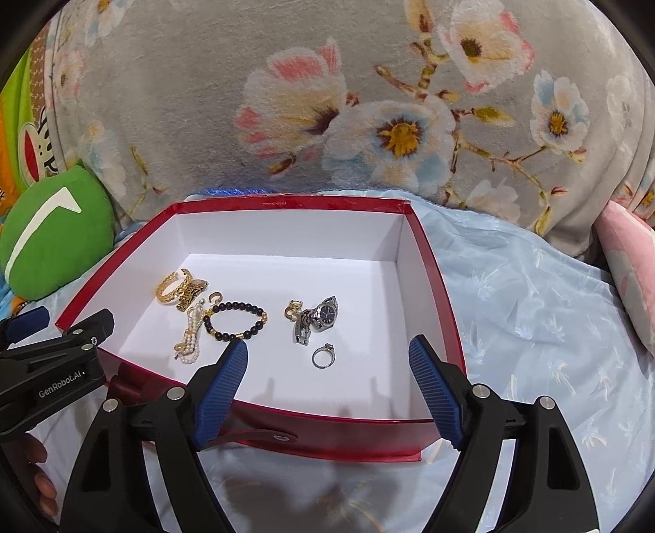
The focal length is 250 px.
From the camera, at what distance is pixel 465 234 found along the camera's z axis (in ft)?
1.131

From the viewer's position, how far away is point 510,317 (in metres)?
0.257

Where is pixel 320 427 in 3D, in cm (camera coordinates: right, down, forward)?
(-0.4, 7.5, 11.0)

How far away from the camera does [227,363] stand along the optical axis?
8.9 cm

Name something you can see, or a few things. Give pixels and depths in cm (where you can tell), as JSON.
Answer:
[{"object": "grey floral blanket", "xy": [369, 103], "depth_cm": 30.5}, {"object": "red strap", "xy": [262, 435], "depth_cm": 12.9}, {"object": "silver watch", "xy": [324, 318], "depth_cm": 25.2}, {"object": "pink pillow", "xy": [631, 263]}, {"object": "silver ring", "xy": [324, 356]}]

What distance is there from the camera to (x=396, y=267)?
1.054ft

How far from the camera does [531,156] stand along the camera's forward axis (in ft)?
0.996

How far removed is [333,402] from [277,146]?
1.195 feet

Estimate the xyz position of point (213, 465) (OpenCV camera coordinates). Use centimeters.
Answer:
(-8.9, 14.6, 13.8)

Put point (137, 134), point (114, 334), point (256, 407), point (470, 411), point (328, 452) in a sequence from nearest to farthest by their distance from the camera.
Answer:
point (470, 411), point (256, 407), point (328, 452), point (114, 334), point (137, 134)

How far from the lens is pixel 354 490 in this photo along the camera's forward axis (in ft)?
0.429

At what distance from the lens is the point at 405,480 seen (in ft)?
0.438

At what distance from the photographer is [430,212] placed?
1.169 ft

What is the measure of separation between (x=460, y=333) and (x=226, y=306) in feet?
0.862

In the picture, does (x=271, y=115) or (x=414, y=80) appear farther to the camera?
(x=271, y=115)

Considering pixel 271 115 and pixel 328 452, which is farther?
pixel 271 115

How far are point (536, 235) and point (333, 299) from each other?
0.423 metres

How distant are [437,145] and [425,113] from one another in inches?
2.33
